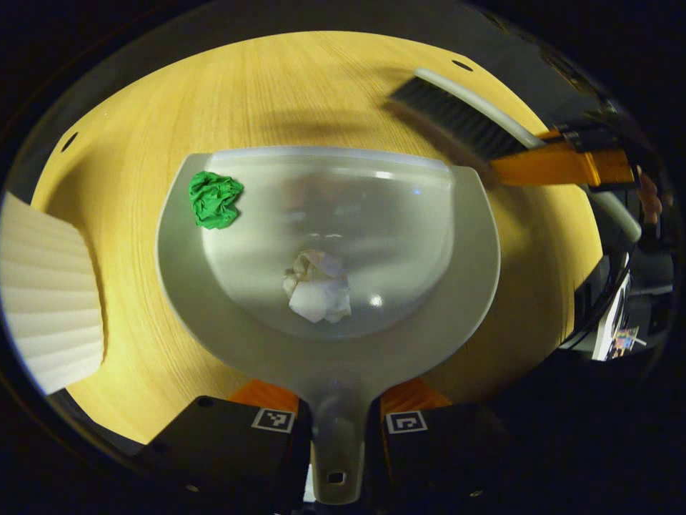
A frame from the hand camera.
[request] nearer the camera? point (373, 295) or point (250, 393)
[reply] point (250, 393)
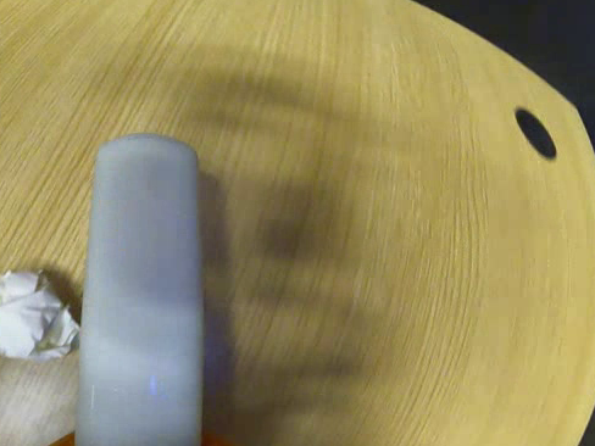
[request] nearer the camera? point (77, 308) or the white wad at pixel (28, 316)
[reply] the white wad at pixel (28, 316)
